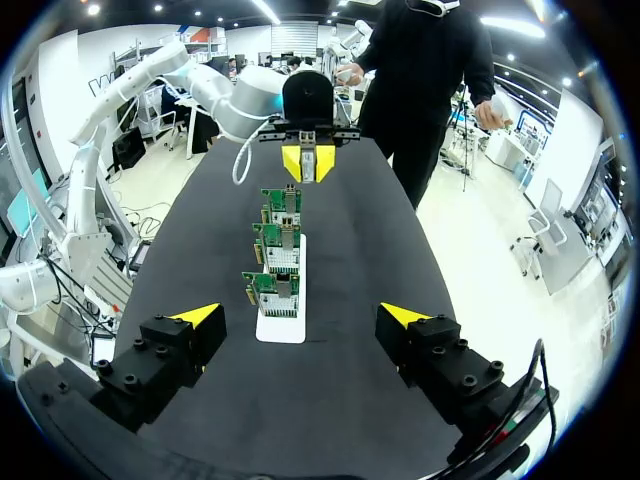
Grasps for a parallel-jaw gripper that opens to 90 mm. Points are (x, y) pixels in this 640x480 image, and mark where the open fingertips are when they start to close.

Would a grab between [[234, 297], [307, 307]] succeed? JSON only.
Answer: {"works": false, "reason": "misses"}

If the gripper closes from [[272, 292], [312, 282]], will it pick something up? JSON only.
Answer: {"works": false, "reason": "finger_hits_object"}

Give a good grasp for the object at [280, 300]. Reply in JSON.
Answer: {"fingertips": [[238, 283], [308, 291]]}

